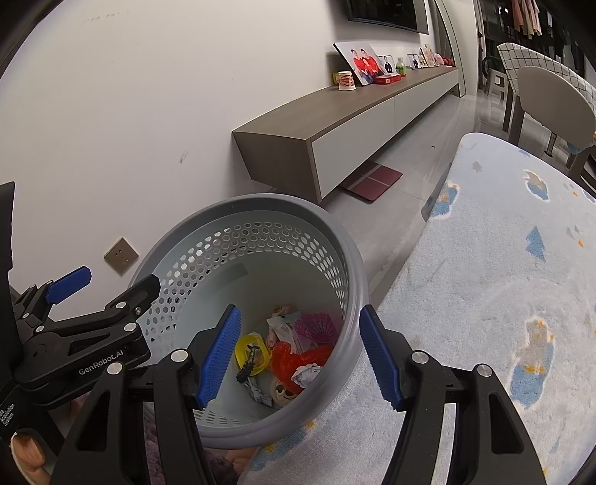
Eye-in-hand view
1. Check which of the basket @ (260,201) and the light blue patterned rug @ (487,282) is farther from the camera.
The basket is further away.
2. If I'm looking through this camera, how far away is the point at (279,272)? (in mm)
Roughly 345 millimetres from the viewpoint.
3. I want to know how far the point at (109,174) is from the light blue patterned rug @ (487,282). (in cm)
Roughly 76.6 centimetres in a straight line.
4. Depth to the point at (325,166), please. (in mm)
Estimated at 610 millimetres.
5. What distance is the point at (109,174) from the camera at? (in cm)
Somewhere near 45.3 centimetres.
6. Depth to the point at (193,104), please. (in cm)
Around 54.5 centimetres.
